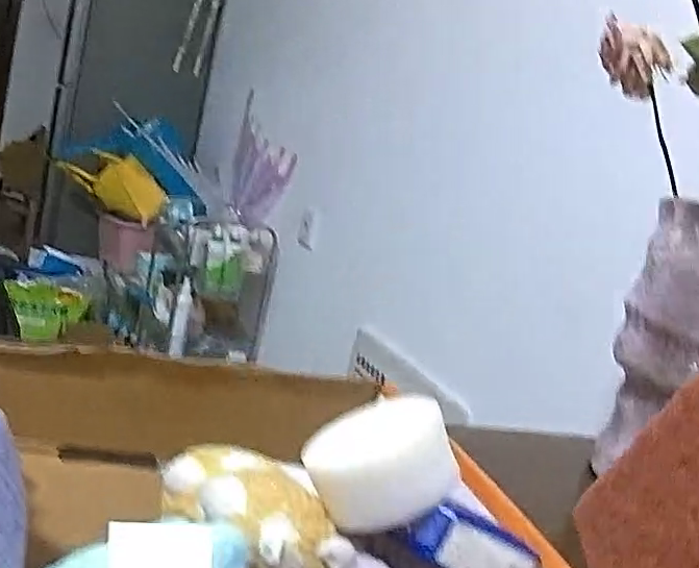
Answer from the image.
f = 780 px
**Question:** Range to the spot at (253, 137)?
**Answer:** 2.40 m

**Question:** Now determine: the spot at (229, 196) or the spot at (16, 47), which is farther from the camera?
**Answer:** the spot at (16, 47)

**Question:** The spot at (447, 552) or the spot at (40, 521), which one's closer?
**Answer:** the spot at (447, 552)

**Question:** Find the distance between the spot at (282, 250) and the spot at (272, 355).
**Answer:** 0.28 m

**Question:** Tell me the distance from the viewpoint to the spot at (282, 250).
**Answer:** 2.08 m

**Question:** depth from camera for the spot at (272, 355)
**Answer:** 2.02 m

**Question:** Judging from the image, how far is the spot at (447, 552) from the spot at (16, 47)?
**Answer:** 4.58 m

**Question:** Quick check: how far is the spot at (229, 196) from the spot at (40, 521)?
**Answer:** 2.23 m

